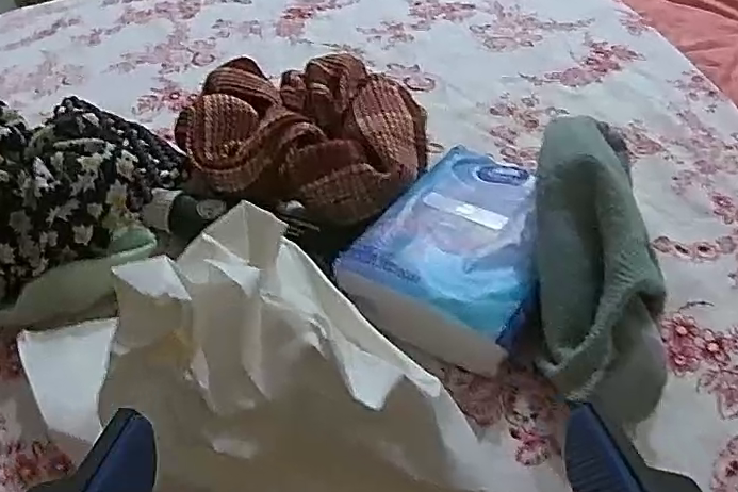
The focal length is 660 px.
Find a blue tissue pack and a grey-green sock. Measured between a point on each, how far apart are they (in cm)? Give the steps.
Blue tissue pack: at (452, 255), depth ≈ 18.4 cm
Grey-green sock: at (601, 265), depth ≈ 16.6 cm
Offset across the image ≈ 3.8 cm
Depth offset = 18.4 − 16.6 = 1.8 cm
Straight-line distance = √(offset across the image² + depth offset²) = √(3.8² + 1.8²) = 4.2 cm
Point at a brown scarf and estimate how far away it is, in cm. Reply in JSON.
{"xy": [302, 137], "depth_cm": 21.8}
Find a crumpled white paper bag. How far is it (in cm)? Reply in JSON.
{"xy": [281, 382], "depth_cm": 13.5}
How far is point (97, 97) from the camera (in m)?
0.314
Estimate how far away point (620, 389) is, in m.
0.152
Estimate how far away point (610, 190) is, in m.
0.170
